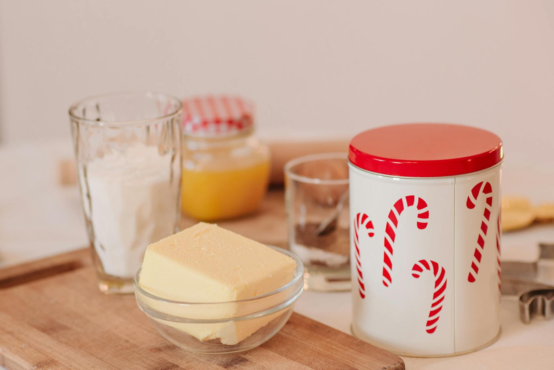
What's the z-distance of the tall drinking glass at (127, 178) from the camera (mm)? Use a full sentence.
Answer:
Measured from the camera, the tall drinking glass at (127, 178) is 744 mm away.
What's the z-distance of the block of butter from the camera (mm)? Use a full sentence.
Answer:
Measured from the camera, the block of butter is 615 mm away.
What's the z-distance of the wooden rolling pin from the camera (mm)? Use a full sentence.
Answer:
Measured from the camera, the wooden rolling pin is 1009 mm away.
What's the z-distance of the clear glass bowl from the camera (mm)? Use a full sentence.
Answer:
Measured from the camera, the clear glass bowl is 621 mm away.
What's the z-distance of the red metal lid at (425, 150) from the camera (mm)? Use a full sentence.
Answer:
Measured from the camera, the red metal lid at (425, 150) is 630 mm away.
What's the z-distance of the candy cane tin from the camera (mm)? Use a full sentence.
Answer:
Measured from the camera, the candy cane tin is 624 mm away.
